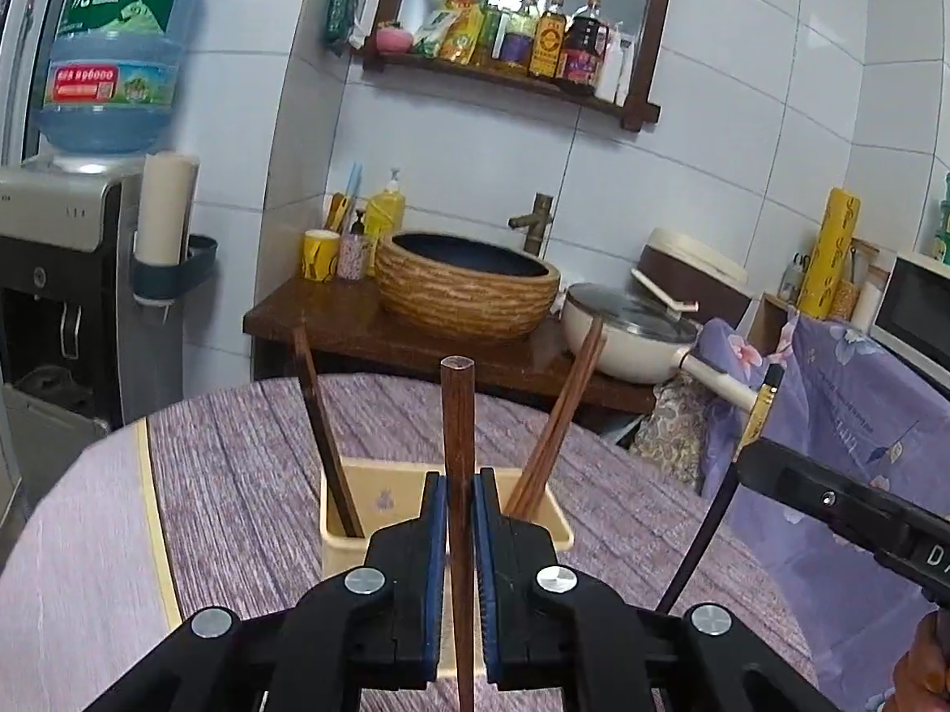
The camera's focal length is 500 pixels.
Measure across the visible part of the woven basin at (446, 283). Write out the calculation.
Real size ≈ 34.2 cm
Edge pixels: (376, 267), (548, 308)
Size in pixels = √((548 − 376)² + (308 − 267)²) = 177 px
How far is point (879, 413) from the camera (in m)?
0.757
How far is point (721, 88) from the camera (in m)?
1.072
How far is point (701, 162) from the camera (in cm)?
115.9
